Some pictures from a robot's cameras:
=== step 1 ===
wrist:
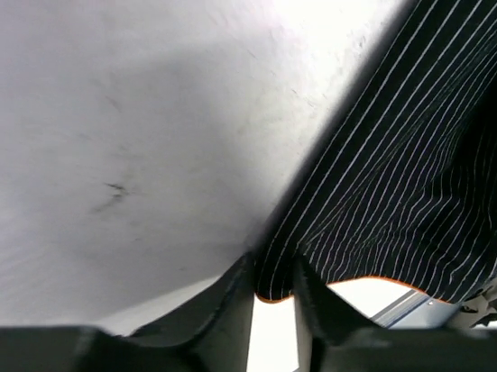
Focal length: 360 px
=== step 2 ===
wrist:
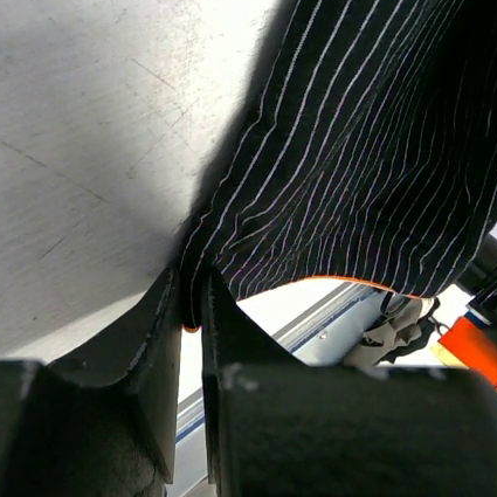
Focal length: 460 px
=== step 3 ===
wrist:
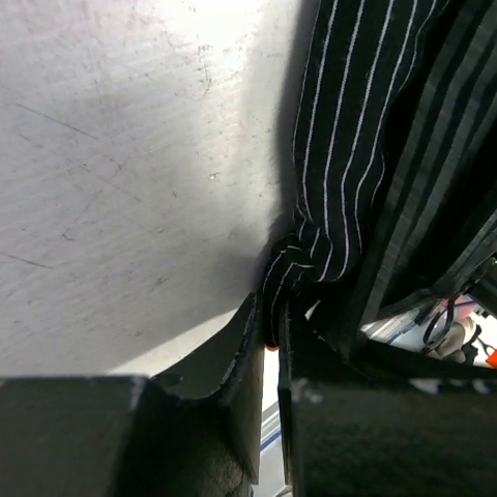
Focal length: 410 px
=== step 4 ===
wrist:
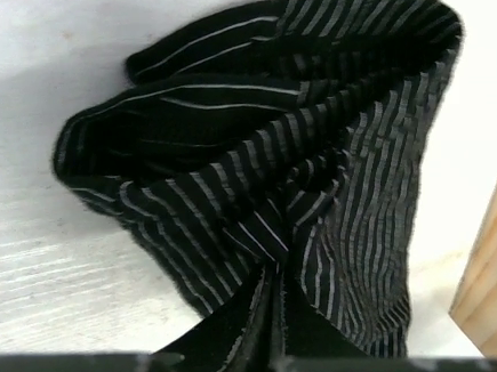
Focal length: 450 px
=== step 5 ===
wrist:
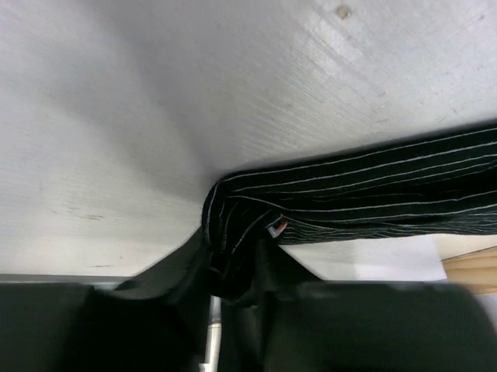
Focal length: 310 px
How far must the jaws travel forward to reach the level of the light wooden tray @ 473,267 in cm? roughly 8.6 centimeters
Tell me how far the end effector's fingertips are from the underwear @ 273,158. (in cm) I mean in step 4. roughly 3.8 centimeters
